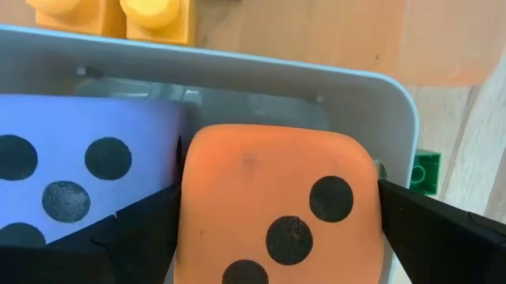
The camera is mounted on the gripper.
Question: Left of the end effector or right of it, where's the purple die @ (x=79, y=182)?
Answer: Left

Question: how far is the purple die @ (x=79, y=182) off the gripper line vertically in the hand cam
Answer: 0.8cm up

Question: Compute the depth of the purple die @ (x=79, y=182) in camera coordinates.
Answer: 9.8cm

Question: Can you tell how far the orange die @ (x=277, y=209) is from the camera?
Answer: 8.9cm

